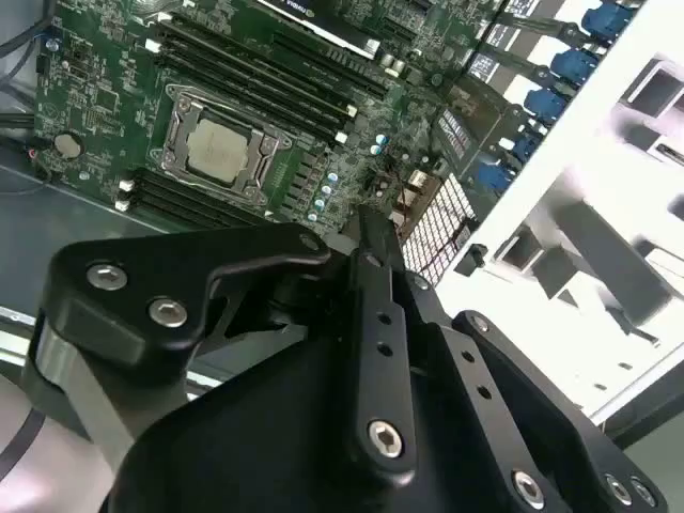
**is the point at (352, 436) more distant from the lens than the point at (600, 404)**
No

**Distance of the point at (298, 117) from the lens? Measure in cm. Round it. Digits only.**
32

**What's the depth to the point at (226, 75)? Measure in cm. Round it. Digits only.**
31

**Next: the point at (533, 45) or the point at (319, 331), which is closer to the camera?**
point at (319, 331)

